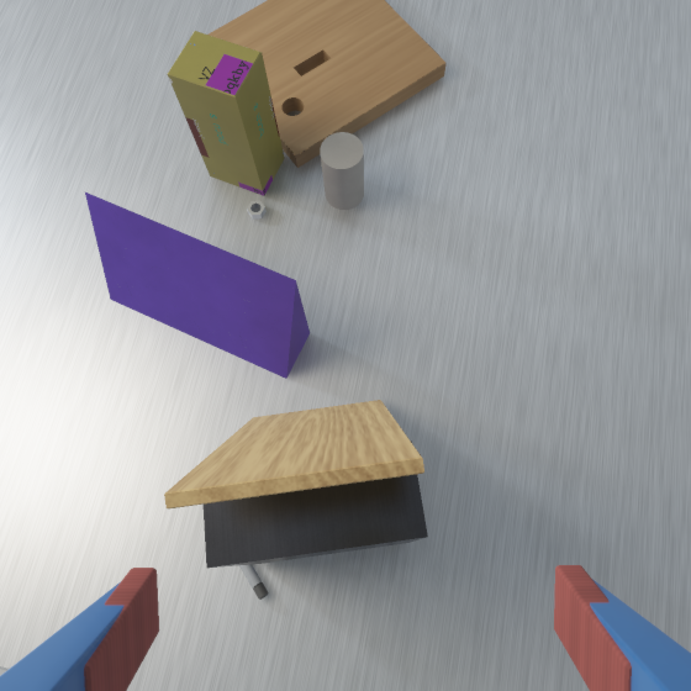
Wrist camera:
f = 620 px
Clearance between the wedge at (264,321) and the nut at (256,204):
7 cm
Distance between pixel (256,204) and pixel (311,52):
15 cm
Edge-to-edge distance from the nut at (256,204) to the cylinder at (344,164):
5 cm
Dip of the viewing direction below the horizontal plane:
71°
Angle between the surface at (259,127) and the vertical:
0°
